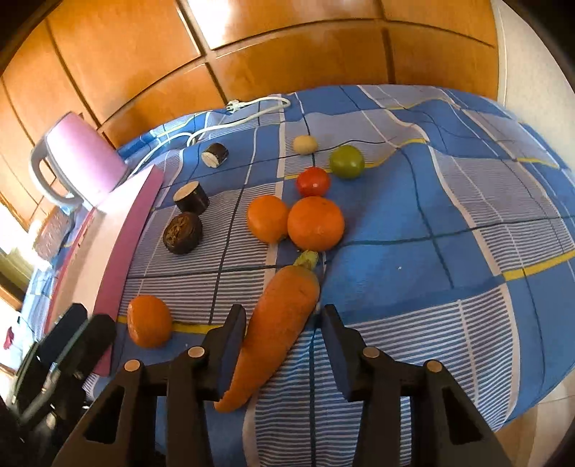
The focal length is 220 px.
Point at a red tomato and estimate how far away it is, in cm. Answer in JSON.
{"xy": [313, 181], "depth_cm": 17.8}
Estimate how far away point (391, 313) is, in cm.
11.4
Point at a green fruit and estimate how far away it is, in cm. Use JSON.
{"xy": [347, 162], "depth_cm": 18.0}
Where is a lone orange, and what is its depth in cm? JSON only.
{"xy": [149, 322], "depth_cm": 12.6}
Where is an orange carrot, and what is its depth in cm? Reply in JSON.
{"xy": [277, 331], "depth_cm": 10.7}
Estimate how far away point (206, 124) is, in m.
0.393
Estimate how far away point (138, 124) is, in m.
0.429
